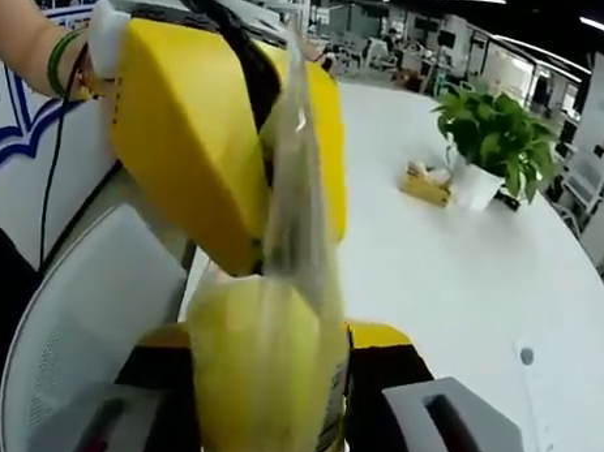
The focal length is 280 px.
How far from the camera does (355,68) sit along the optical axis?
16.560 ft

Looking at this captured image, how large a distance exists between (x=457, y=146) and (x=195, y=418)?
75.2cm

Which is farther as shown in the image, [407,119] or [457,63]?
[457,63]

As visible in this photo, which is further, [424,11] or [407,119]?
[424,11]

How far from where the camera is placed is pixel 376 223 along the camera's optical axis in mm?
585

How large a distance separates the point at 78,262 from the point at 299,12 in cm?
214.6

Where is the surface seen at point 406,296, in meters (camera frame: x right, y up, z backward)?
(0.184, -0.125, -0.450)

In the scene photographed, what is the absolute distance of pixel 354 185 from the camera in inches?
27.03

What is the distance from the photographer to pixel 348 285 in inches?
18.01

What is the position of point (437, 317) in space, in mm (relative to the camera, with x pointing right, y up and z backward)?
(237, -161, -419)

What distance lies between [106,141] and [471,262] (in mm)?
2324

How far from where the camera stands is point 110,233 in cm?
29.6

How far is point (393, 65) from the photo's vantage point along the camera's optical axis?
191.81 inches

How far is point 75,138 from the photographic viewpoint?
129.4cm

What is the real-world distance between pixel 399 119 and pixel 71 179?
2019mm

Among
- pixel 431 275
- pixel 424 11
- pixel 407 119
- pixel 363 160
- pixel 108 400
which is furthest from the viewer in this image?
pixel 424 11

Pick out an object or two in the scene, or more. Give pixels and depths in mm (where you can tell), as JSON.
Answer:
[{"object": "clear plastic bag", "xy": [291, 233]}, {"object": "potted plant", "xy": [493, 149], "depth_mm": 476}]

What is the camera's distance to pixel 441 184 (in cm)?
62.9
